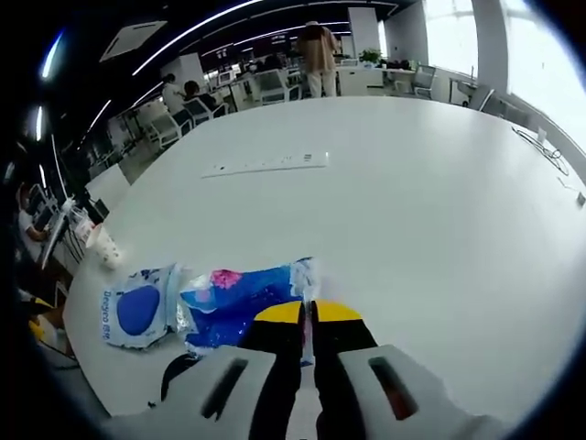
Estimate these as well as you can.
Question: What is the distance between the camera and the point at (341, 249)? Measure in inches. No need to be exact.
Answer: About 8 in from the camera.

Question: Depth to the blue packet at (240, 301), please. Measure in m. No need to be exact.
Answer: It's about 0.13 m away.

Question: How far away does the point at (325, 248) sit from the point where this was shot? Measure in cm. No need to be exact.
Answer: Around 21 cm.

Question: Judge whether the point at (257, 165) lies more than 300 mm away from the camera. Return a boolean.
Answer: True

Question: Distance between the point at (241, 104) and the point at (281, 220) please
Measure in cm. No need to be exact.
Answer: About 411 cm, straight-line.

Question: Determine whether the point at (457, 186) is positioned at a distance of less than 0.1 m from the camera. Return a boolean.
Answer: False

